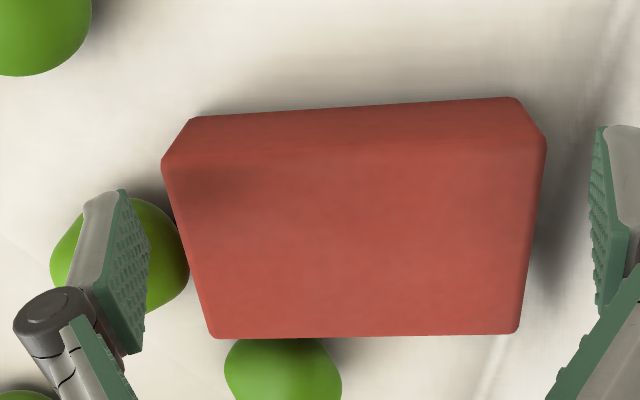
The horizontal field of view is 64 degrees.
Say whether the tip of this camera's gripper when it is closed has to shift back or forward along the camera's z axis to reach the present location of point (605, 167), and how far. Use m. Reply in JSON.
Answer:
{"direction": "back", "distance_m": 0.035}

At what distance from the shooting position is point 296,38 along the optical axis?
7.35 inches

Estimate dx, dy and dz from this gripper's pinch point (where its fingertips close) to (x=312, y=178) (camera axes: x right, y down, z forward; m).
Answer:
(-0.012, -0.005, 0.014)

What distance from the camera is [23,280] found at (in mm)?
262

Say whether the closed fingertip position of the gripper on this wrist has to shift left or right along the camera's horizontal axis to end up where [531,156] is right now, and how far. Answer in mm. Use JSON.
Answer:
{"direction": "right", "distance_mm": 58}

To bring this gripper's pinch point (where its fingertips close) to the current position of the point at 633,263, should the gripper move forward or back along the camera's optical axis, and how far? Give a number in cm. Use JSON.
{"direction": "back", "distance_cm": 5.1}

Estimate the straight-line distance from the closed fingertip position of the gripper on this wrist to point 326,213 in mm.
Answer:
23

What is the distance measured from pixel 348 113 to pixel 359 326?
0.281 feet

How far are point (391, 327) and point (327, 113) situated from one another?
0.089 m

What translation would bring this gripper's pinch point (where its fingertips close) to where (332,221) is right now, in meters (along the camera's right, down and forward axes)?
(-0.005, 0.010, 0.023)

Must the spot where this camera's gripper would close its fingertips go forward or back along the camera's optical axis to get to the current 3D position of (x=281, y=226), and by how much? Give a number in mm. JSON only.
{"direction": "forward", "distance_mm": 25}

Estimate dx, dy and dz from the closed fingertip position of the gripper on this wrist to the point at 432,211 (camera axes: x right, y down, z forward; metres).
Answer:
(0.029, 0.006, 0.018)

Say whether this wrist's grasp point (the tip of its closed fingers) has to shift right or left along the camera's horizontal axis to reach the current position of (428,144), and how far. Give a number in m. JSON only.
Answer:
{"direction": "right", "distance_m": 0.026}

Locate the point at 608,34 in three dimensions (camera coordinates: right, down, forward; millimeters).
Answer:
(101, -58, 178)

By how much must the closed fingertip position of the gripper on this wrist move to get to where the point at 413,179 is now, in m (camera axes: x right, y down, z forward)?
(0.022, -0.004, 0.011)

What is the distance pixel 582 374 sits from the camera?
0.078 m

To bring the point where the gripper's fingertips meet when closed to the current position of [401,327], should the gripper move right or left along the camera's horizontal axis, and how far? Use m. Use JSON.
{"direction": "right", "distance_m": 0.024}

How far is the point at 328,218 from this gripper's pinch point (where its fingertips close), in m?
0.025

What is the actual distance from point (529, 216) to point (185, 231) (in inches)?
4.80

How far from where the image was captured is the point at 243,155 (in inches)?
6.73
